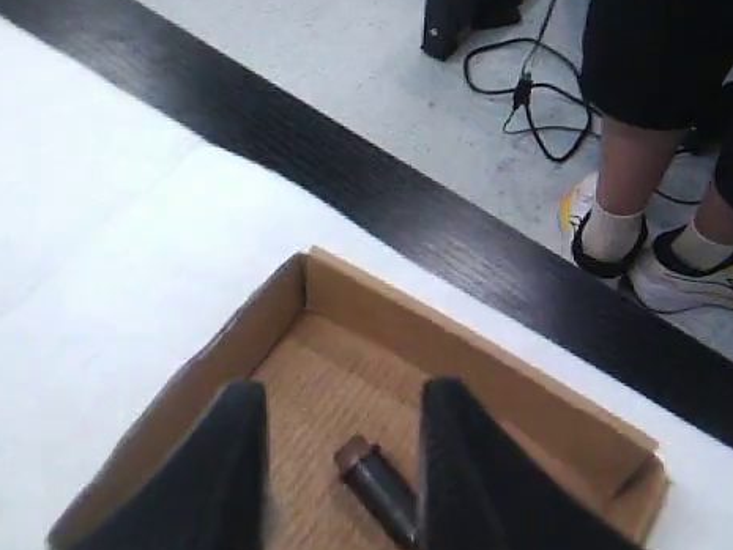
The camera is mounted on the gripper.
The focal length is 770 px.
camera-to-spot at (669, 531) distance (cm)	32.7
Euclidean the cardboard box located at (502, 386)–the spot at (560, 199) (cm)	96.9
distance from the spot at (260, 418) to the spot at (234, 137) (cm)	32.7
